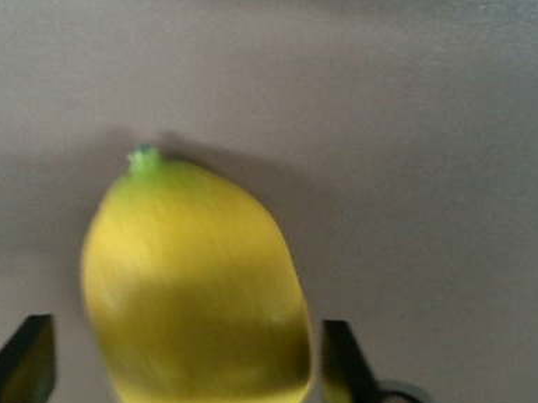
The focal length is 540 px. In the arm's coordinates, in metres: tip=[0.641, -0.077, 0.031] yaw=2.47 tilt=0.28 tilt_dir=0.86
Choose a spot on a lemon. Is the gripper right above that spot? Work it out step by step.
Lemon: at (194, 303)
Spot straight below the gripper: (188, 354)
Error right in the picture ≈ 0.003 m
Error up in the picture ≈ 0.028 m
Picture right, in the arm's axes = (cos(yaw), sin(yaw)) = (cos(2.47), sin(2.47)) = (-0.783, 0.622)
Picture up, in the arm's axes = (-sin(yaw), cos(yaw)) = (-0.622, -0.783)
Move = error right * picture right + error up * picture up = 0.003 * (-0.783, 0.622) + 0.028 * (-0.622, -0.783) = (-0.020, -0.020) m
New position = tip + move = (0.641, -0.077) + (-0.020, -0.020) = (0.621, -0.097) m
Length of the move = sqrt((-0.020)^2 + (-0.020)^2) = 0.028 m
Lined up (within 0.02 m)? 0.028 >= 0.02, so no
